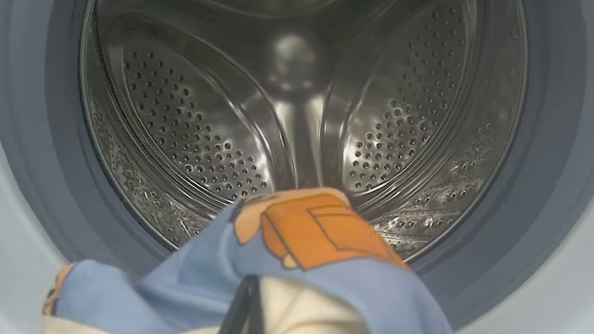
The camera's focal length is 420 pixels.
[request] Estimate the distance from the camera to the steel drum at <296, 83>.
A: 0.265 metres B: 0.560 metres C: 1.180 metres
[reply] B
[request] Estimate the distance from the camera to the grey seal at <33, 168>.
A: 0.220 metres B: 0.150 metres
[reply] A
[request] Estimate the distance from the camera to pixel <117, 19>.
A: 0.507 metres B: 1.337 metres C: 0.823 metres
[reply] A
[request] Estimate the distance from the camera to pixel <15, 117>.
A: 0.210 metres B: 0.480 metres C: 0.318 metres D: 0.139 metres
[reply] A
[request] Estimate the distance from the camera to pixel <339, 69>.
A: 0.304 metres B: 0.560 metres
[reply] B
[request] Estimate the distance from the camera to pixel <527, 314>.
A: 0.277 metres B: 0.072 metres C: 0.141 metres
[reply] A
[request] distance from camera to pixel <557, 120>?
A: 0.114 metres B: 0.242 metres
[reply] B
